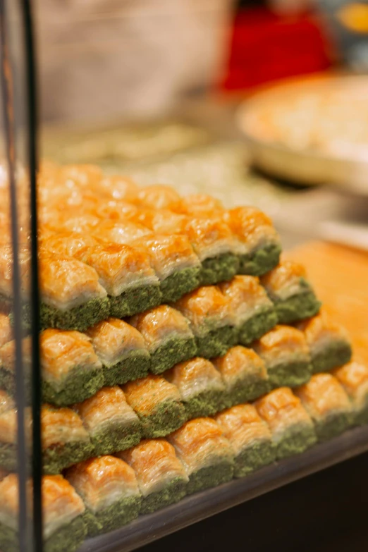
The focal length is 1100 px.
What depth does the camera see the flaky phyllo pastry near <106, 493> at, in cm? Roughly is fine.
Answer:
about 51 centimeters
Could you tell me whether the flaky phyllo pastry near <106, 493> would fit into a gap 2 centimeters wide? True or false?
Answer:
false
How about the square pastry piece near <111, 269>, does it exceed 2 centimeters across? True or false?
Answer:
true
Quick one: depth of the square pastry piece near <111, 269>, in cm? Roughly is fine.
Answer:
about 52 centimeters
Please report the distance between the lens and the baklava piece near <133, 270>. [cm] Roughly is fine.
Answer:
about 52 centimeters
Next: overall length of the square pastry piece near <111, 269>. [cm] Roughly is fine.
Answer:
about 6 centimeters
